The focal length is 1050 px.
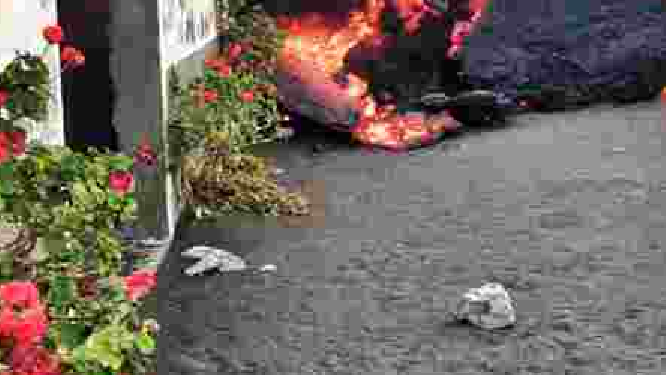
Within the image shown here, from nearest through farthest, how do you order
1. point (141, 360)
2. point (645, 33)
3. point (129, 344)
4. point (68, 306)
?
point (129, 344) → point (68, 306) → point (141, 360) → point (645, 33)

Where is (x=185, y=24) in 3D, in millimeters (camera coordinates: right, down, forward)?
(-972, -1071, 6850)

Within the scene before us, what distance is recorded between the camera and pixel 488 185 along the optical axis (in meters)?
7.71

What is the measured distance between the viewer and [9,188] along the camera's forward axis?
10.4 ft

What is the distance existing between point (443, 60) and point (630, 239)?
4806 mm

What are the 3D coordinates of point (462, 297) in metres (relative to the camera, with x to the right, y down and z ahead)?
(0.62, 0.53, 5.13)

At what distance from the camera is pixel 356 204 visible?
7.33 metres

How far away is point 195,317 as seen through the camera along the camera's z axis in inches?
205

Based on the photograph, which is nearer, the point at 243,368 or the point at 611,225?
the point at 243,368

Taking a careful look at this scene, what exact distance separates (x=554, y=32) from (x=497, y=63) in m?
0.74

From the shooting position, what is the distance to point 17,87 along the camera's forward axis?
3.45 metres

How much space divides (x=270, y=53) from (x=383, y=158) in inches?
50.7

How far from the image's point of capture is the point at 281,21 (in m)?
10.00

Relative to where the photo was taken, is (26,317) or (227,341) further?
(227,341)

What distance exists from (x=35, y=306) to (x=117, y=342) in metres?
0.37

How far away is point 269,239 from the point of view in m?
6.52

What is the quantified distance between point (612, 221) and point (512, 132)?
3.02 metres

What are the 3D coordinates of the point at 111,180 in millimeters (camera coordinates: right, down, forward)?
(-805, -26, 3828)

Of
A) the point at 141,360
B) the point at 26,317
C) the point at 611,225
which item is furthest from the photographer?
the point at 611,225

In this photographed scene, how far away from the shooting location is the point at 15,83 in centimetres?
345

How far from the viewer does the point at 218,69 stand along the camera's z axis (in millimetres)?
7351

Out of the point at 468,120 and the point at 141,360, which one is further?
the point at 468,120

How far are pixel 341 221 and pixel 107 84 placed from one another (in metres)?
1.80
